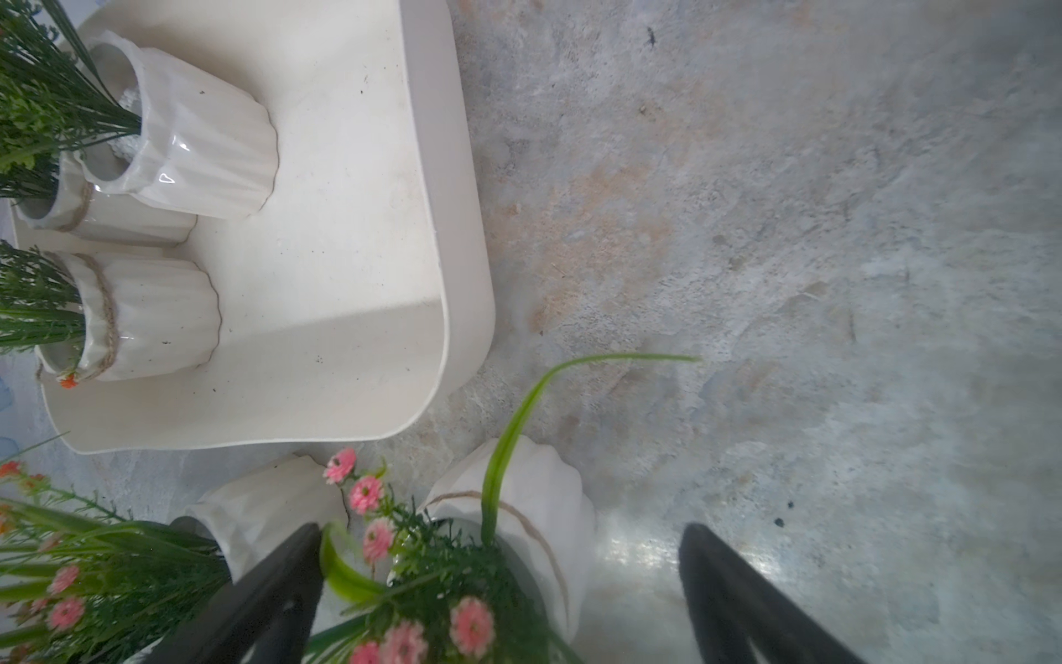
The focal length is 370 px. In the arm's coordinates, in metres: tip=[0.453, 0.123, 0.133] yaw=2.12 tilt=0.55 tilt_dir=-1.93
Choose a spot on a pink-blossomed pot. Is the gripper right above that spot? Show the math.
Pink-blossomed pot: at (543, 508)
Going straight down, the gripper lands at: (588, 419)
Gap right in the image ~ -0.011 m
Gap up in the image ~ -0.025 m
Image right, in the arm's axes = (cos(yaw), sin(yaw)) = (cos(2.12), sin(2.12)) = (-0.522, 0.853)
Image up, in the arm's axes = (-sin(yaw), cos(yaw)) = (-0.853, -0.522)
Move = gap right * image right + gap up * image up = -0.011 * (-0.522, 0.853) + (-0.025) * (-0.853, -0.522) = (0.027, 0.004) m
New position = tip + move = (0.453, 0.123) + (0.027, 0.004) = (0.480, 0.127) m
Length of the move = sqrt(0.027**2 + 0.004**2) = 0.027 m
Lined up (within 0.02 m)? 0.027 >= 0.02, so no
